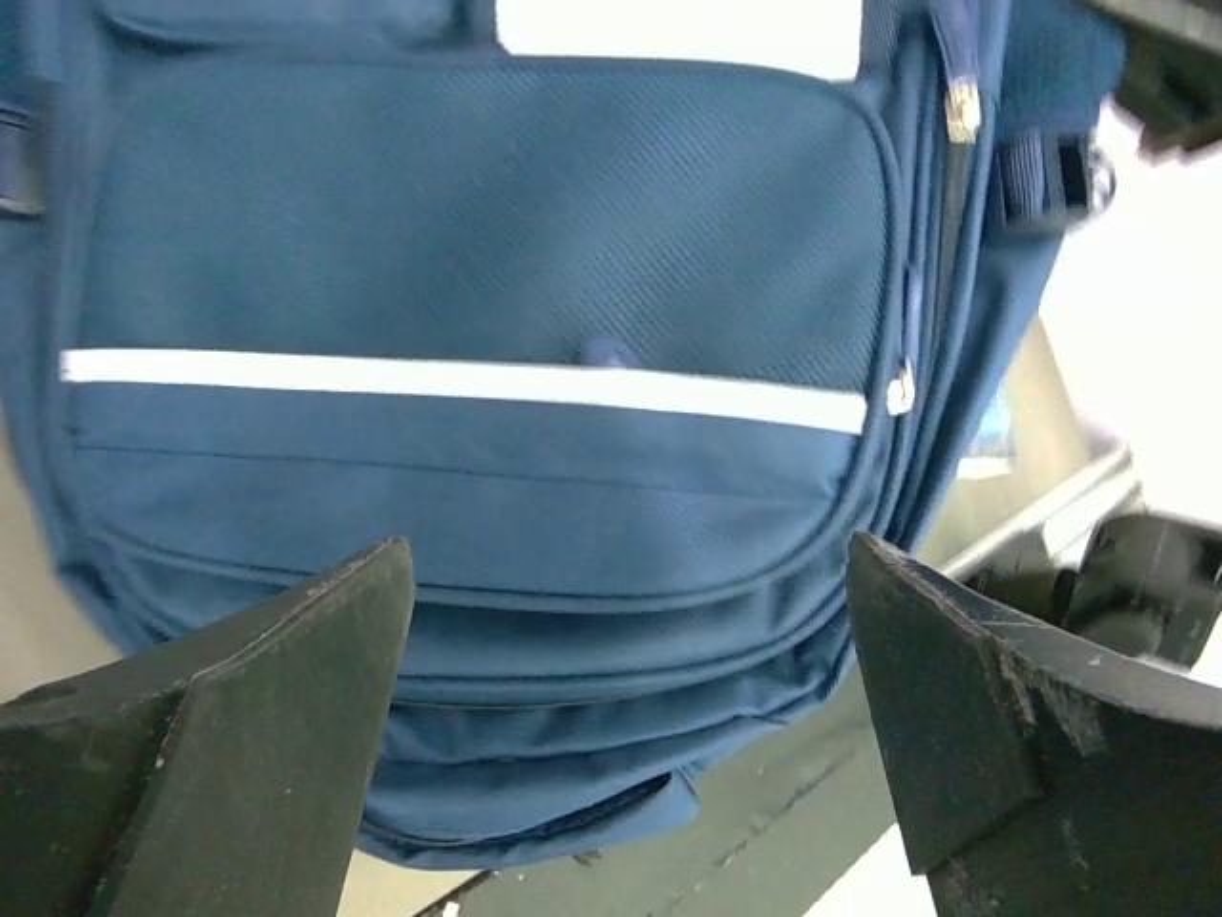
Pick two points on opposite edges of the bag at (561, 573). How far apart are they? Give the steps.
Real span ≈ 26.0 cm
Edges: (561, 58), (561, 854)
Span in pixels = 854 - 58 = 796 px
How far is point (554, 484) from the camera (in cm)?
21.8
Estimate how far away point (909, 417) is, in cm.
22.8
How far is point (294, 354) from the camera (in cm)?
21.8
